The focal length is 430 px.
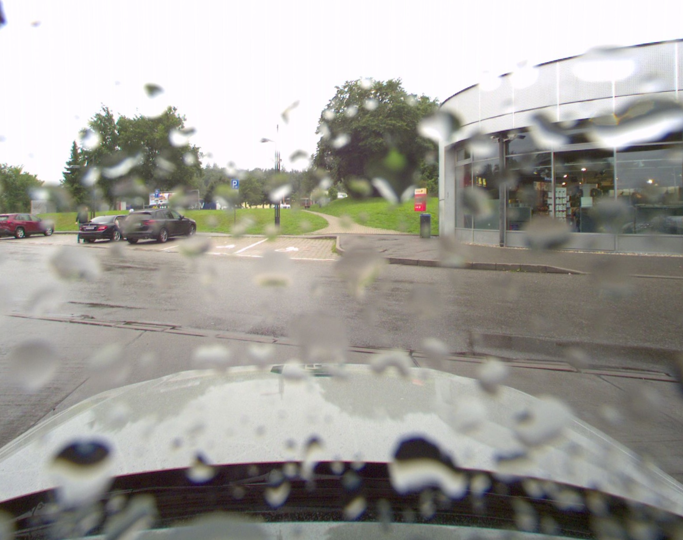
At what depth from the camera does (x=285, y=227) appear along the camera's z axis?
24542mm

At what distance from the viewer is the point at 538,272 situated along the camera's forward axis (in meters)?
9.88

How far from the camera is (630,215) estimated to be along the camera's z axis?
12630mm

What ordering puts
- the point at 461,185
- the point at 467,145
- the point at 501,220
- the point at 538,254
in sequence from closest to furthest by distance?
1. the point at 538,254
2. the point at 501,220
3. the point at 467,145
4. the point at 461,185

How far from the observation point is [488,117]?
13983mm

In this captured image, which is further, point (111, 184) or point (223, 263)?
point (111, 184)

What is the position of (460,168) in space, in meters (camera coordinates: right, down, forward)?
(4.64, -3.99, 16.96)

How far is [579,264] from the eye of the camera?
413 inches

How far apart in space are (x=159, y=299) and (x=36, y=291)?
2.81 metres

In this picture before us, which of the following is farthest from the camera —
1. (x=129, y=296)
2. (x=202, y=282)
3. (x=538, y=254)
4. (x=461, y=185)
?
(x=461, y=185)

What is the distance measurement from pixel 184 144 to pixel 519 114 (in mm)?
44253

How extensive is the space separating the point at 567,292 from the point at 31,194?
295 feet

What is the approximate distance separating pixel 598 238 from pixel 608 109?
3455mm

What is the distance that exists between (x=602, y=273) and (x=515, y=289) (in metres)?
2.95

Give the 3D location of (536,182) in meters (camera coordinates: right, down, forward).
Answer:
(8.73, -3.95, 19.87)

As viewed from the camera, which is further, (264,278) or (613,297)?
(264,278)

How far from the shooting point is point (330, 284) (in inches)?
329

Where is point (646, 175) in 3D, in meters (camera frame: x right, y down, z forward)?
(12.29, -3.89, 18.27)

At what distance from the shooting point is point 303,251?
49.4 ft

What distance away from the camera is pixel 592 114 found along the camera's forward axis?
39.0 ft

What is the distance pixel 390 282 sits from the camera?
341 inches

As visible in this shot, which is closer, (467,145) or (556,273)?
(556,273)

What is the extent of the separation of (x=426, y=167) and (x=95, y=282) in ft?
122
